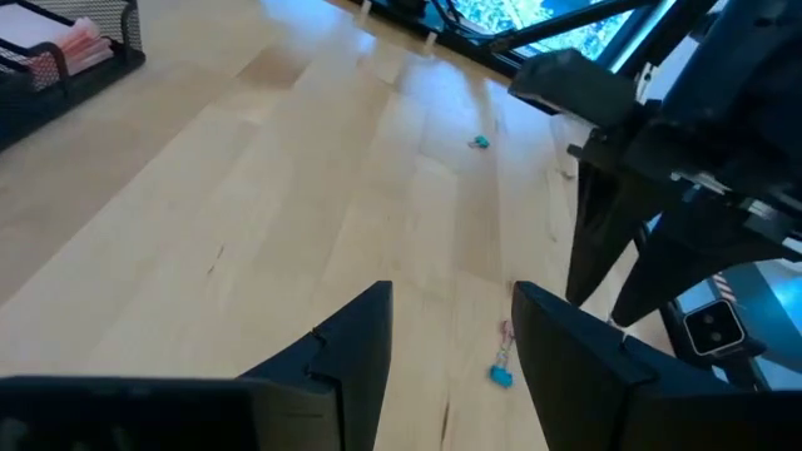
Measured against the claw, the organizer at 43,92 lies left.
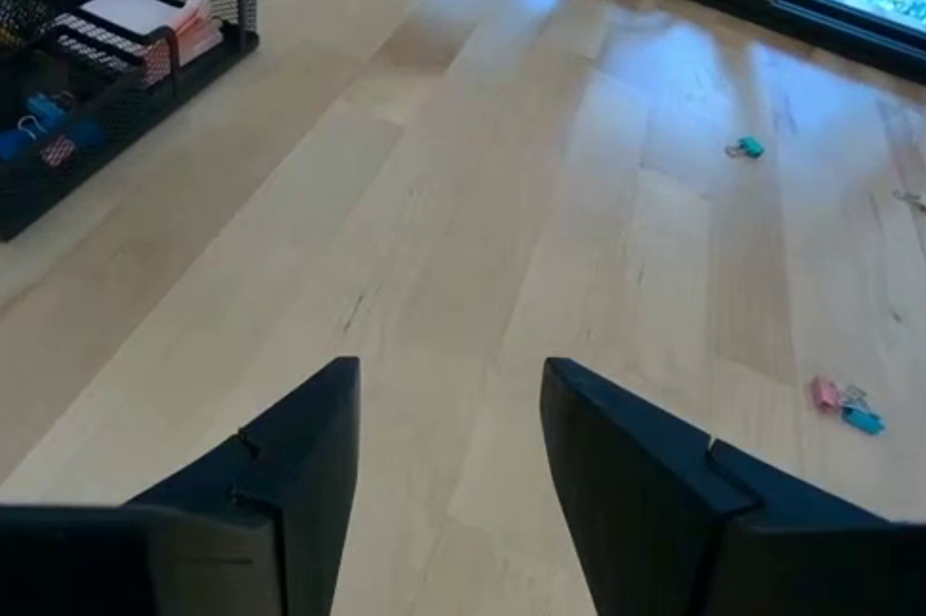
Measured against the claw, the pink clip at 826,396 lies right.
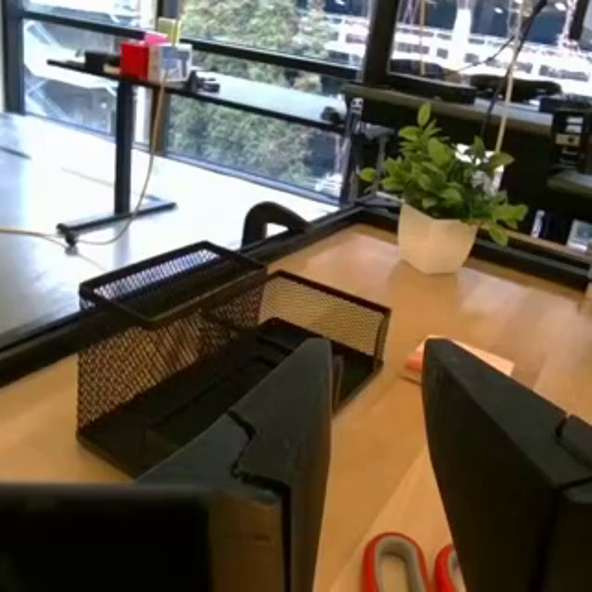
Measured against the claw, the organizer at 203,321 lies left.
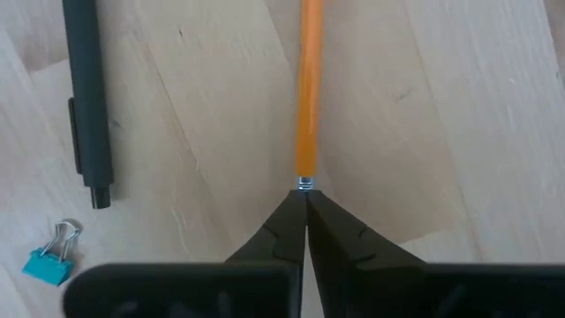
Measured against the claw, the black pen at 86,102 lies left.
